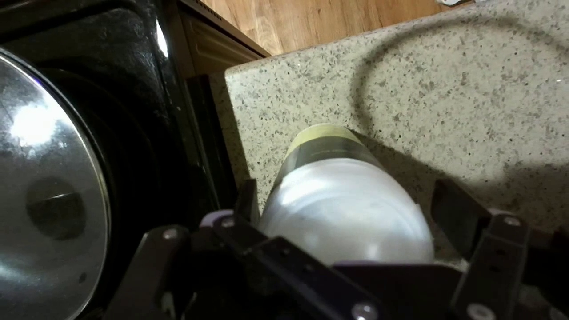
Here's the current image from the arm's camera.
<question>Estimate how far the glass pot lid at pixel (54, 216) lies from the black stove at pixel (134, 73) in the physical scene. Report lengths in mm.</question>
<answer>167 millimeters</answer>
